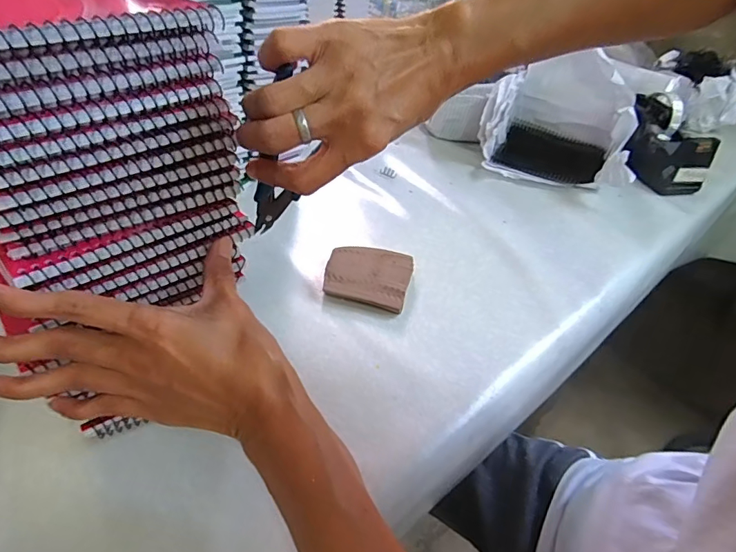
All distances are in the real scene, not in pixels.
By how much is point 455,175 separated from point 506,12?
1.552ft

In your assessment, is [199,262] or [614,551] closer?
[199,262]

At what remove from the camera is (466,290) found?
52.5 cm

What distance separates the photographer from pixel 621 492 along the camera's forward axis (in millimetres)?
388

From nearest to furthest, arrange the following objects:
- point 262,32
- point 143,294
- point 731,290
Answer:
point 143,294
point 262,32
point 731,290

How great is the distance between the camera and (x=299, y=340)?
449mm

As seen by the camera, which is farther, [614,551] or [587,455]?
[587,455]

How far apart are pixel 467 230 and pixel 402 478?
366 mm

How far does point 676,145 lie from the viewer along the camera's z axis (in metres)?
0.740

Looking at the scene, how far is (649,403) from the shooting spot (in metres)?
1.468

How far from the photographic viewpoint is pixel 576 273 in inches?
22.49

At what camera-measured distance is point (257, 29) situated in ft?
1.817

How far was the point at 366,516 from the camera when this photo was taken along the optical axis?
0.238 m

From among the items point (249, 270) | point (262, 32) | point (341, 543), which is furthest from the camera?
point (262, 32)

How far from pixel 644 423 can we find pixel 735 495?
141.3 centimetres

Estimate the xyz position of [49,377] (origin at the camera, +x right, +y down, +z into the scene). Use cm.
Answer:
(-17.6, 5.6, 25.7)

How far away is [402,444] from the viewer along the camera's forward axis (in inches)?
14.44

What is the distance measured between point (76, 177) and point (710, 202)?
2.905ft

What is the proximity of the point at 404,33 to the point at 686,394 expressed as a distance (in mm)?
1623

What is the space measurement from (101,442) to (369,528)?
0.733ft

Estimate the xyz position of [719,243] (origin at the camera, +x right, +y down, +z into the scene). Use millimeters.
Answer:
(986, -92, 1306)

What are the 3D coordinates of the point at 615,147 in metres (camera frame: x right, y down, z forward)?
(0.376, -0.196, 0.706)

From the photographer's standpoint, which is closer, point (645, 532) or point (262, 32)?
point (645, 532)
